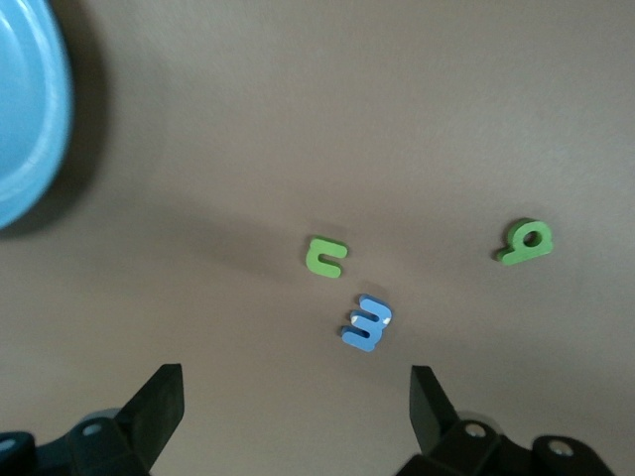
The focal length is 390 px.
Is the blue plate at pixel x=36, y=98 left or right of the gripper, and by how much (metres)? About 0.157 m left.
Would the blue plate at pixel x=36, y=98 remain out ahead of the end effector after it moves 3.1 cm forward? yes
